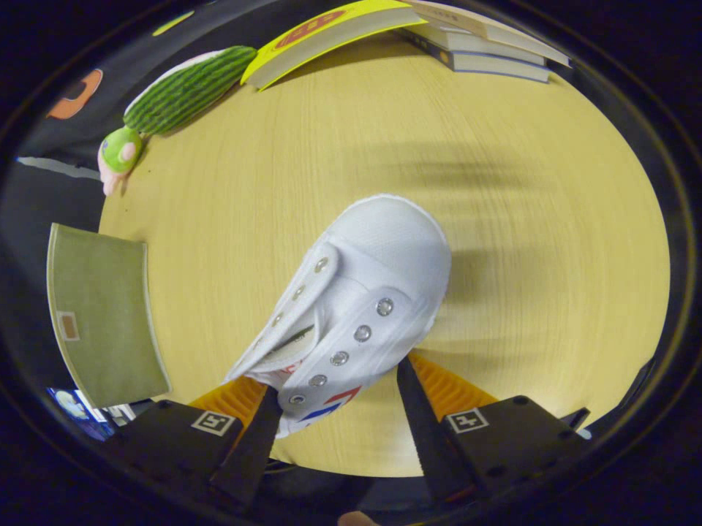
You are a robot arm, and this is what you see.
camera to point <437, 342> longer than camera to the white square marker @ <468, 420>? Yes
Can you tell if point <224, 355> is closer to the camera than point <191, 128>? Yes
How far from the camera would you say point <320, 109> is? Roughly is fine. About 20 cm
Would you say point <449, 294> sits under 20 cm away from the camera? Yes
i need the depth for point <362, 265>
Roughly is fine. About 9 cm
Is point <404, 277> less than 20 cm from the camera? Yes
